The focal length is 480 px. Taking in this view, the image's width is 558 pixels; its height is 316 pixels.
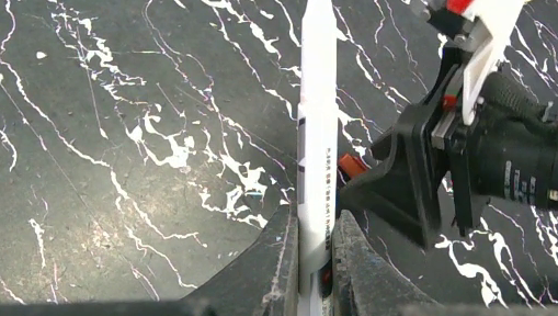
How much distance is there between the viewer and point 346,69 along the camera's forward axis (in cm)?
40.0

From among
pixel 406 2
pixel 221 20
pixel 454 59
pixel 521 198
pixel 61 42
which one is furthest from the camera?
pixel 406 2

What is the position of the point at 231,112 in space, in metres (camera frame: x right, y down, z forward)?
(-0.033, -0.033, 0.345)

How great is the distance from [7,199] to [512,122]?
0.914 ft

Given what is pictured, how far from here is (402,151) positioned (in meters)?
0.253

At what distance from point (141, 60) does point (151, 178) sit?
0.270 ft

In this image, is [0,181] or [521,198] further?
[0,181]

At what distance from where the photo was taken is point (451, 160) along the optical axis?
0.242 meters

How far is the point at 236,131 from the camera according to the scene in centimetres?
34.2

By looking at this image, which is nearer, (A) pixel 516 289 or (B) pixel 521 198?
(B) pixel 521 198

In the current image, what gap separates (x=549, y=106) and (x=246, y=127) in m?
0.198

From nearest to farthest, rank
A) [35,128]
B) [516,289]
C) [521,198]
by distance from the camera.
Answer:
[521,198] < [35,128] < [516,289]

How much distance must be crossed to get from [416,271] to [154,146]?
21.8 cm

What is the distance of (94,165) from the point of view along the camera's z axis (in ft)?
0.977

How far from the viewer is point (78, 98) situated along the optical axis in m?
0.306

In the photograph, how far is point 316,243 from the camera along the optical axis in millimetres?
124

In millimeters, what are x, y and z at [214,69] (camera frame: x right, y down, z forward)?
(-46, -64, 349)

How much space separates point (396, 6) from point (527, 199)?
0.881ft

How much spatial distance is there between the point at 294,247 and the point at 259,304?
34mm

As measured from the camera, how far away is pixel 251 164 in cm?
33.8

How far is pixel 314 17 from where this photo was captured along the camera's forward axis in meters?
0.107

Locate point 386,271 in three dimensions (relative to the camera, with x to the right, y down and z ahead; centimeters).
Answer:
(2.1, 2.3, 9.3)

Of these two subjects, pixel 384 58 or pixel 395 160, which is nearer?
pixel 395 160
